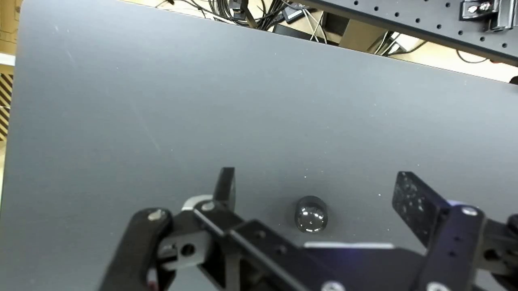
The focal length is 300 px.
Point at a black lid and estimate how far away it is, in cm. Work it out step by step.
Location: (311, 215)
Opposite edges: (311, 195), (311, 232)
Apparent size = 232 - 195 = 37 px
Physical size ≈ 6.0 cm
Depth = focal length * physical size / apparent size = 300 * 6.0 / 37 = 48.6 cm
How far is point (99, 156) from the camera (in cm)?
55.0
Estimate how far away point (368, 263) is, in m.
0.089
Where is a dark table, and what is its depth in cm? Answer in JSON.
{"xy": [122, 101], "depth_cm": 52.9}
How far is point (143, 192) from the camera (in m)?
0.545
